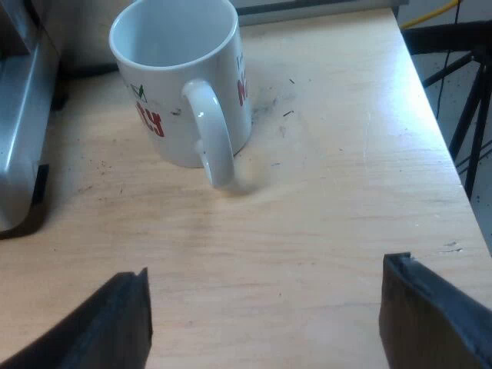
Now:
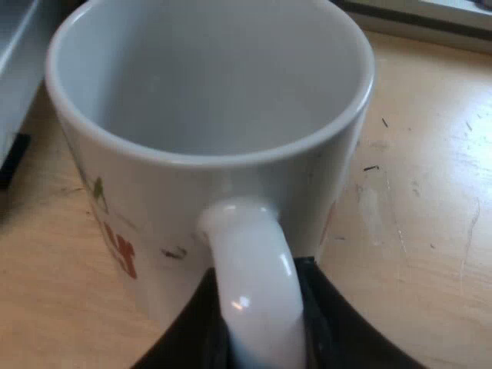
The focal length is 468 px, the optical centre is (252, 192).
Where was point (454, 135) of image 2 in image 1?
[343, 74]
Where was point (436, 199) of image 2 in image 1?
[338, 119]
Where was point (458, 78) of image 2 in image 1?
[338, 34]
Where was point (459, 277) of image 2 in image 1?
[363, 163]
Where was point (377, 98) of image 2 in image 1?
[283, 66]
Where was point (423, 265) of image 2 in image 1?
[337, 163]
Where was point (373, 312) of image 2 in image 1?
[309, 201]
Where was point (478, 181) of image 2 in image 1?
[366, 99]
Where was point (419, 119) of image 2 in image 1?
[315, 71]
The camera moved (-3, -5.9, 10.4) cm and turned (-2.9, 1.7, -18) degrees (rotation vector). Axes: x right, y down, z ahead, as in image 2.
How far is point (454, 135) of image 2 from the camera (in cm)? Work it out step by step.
In image 1: (343, 74)
Lens distortion: small
Without the rotation = (343, 74) rotated by (2.9, -1.7, 18) degrees = (366, 82)
Disparity in x = 366 - 454 = -88 px
Pixels from centre = 366 - 252 = 114 px
Depth = (focal length × move right - pixels from centre × move ahead) / disparity = (468 × (-3) - 114 × 10.4) / (-88) = (-1404 - 1185.6) / (-88) = -2589.6 / (-88) = 29.4 cm
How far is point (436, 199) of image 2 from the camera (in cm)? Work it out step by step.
In image 1: (338, 119)
Lens distortion: small
Without the rotation = (338, 119) rotated by (2.9, -1.7, 18) degrees = (347, 124)
Disparity in x = 347 - 436 = -89 px
Pixels from centre = 347 - 252 = 95 px
Depth = (focal length × move right - pixels from centre × move ahead) / disparity = (468 × (-3) - 95 × 10.4) / (-89) = (-1404 - 988) / (-89) = -2392 / (-89) = 26.9 cm
